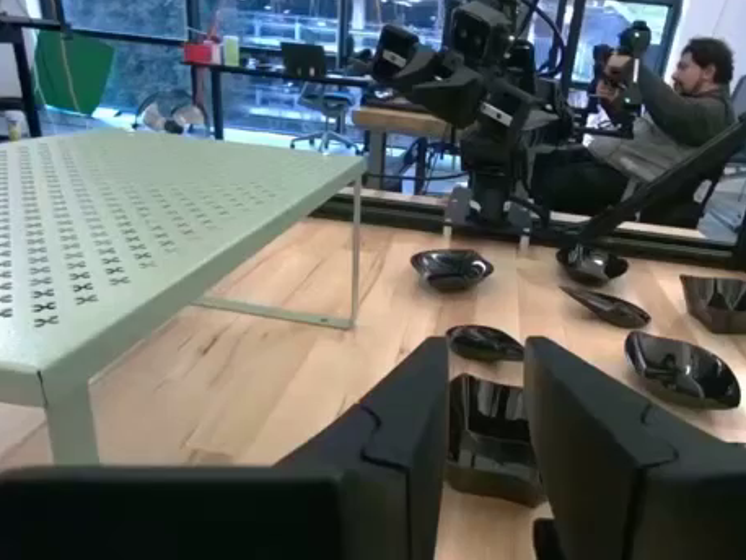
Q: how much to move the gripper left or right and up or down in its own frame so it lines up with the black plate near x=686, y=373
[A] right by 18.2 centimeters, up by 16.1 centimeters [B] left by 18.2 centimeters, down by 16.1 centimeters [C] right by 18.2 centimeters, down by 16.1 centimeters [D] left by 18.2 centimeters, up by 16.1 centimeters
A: [C]
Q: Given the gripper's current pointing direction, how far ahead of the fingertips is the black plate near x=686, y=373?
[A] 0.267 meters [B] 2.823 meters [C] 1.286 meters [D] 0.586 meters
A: [A]
